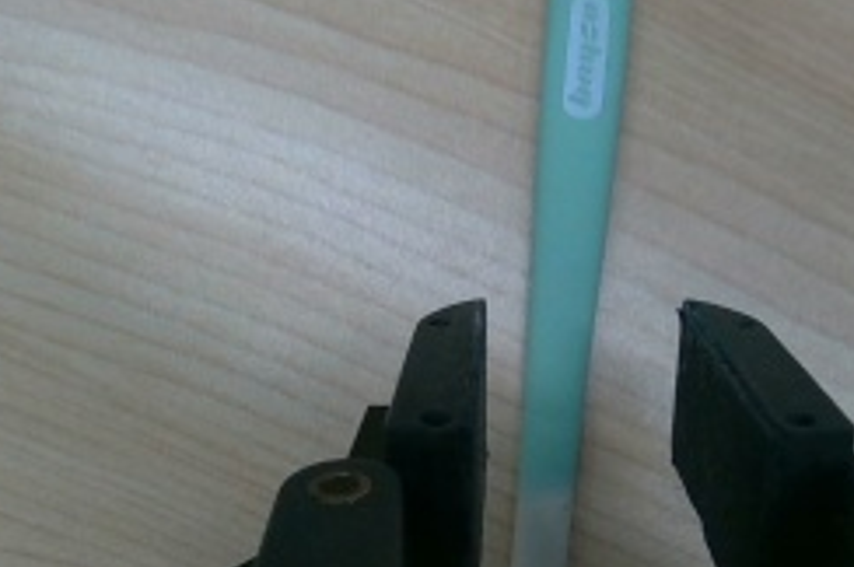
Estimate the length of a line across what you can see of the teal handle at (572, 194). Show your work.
Actual size ≈ 1.2 cm
Edge pixels: (536, 191), (606, 197)
Size in pixels = √((606 − 536)² + (197 − 191)²) = 70 px
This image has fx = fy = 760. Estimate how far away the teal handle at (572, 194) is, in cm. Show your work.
Distance = focal length × actual size ÷ size in pixels = 760 × 1.2 ÷ 70 = 13.0 cm
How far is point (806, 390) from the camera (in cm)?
7.9
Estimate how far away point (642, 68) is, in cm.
14.3
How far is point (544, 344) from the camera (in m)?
0.131
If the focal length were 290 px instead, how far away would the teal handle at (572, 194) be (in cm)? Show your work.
Distance = focal length × actual size ÷ size in pixels = 290 × 1.2 ÷ 70 = 5.0 cm
